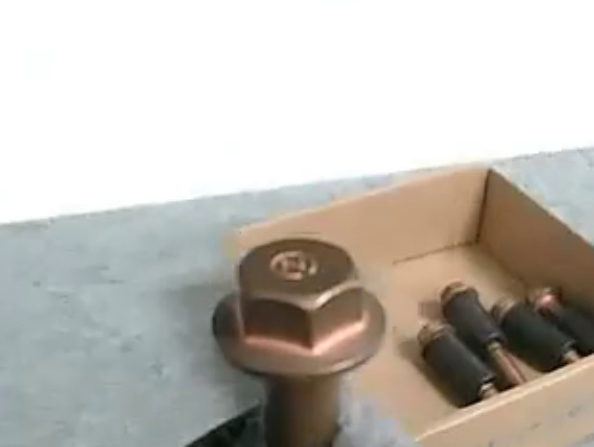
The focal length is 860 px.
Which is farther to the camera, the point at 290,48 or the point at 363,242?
the point at 290,48

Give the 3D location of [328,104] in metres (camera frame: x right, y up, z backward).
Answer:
(0.019, 0.071, -0.527)

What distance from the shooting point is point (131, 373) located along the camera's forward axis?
0.41 metres

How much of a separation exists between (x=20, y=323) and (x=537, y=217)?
273 millimetres

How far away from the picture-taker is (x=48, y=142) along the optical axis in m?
0.50

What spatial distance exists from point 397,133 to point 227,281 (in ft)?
0.51

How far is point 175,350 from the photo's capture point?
1.399 ft

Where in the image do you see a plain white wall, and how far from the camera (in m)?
[296,8], 0.490 m

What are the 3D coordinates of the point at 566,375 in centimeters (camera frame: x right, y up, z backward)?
(10.5, -5.9, -33.0)

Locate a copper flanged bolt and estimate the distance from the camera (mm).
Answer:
(299, 325), 106 mm

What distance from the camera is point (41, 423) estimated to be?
387mm

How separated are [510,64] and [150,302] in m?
0.27

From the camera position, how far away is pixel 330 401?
116mm

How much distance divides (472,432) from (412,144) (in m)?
0.27

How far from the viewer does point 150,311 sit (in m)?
0.45

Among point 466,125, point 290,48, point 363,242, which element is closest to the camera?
point 363,242

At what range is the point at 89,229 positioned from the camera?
0.52m

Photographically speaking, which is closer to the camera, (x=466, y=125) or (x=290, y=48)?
(x=290, y=48)

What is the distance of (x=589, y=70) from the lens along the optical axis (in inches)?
21.90
